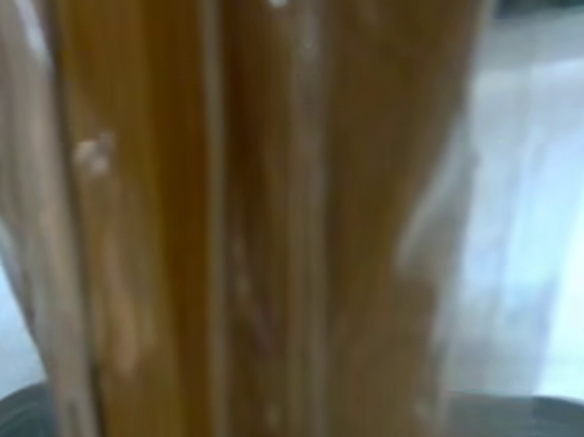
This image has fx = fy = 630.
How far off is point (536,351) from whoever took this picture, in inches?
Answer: ~19in
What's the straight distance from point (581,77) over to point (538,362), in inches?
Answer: ~10in
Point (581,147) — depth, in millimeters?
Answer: ~350mm
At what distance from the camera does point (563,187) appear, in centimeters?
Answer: ~37cm
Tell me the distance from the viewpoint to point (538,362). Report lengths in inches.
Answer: ~19in
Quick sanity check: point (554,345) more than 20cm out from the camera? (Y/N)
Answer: Y
